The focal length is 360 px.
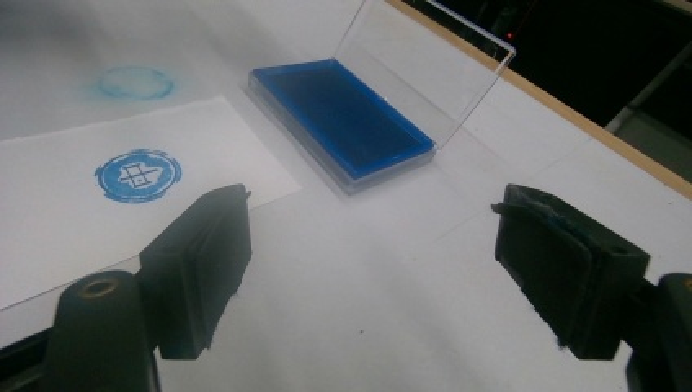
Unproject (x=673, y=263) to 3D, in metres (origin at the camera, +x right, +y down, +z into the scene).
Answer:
(0.248, 0.051, 0.267)

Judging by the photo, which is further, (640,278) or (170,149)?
(170,149)

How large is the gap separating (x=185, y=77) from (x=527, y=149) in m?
0.31

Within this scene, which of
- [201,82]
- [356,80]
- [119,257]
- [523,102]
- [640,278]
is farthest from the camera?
[523,102]

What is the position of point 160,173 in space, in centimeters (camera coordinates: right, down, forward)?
(-10.8, -1.3, 20.7)

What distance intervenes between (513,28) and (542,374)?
1.89 metres

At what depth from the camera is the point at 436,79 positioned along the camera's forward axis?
0.28m

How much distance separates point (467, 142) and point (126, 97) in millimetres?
271

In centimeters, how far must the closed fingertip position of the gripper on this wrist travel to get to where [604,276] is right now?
6.2

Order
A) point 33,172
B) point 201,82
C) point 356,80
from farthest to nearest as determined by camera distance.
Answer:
point 356,80 > point 201,82 > point 33,172

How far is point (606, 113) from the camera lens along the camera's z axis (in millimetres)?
1426

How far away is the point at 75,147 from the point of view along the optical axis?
8.10 inches

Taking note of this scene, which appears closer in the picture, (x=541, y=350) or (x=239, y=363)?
(x=239, y=363)

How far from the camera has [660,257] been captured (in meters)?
0.27

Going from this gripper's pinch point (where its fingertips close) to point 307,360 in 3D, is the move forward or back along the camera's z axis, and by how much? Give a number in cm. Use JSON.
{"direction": "forward", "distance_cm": 4.3}

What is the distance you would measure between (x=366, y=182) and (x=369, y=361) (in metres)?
0.11

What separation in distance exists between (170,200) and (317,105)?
0.13 meters

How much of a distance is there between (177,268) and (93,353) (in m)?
0.02

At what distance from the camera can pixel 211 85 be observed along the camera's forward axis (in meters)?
0.28

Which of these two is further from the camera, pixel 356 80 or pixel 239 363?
pixel 356 80

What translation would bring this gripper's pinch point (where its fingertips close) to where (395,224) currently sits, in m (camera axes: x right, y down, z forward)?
(0.023, 0.012, 0.112)

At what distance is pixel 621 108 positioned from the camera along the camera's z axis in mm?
1380

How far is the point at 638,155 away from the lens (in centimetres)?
42.3

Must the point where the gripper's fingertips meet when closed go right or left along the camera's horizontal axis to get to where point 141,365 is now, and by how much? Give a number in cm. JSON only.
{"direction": "left", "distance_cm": 3.5}

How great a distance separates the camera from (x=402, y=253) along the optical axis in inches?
8.26

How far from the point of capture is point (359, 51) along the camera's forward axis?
319 millimetres

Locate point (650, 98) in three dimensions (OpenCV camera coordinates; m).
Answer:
(1.130, -0.360, 1.305)
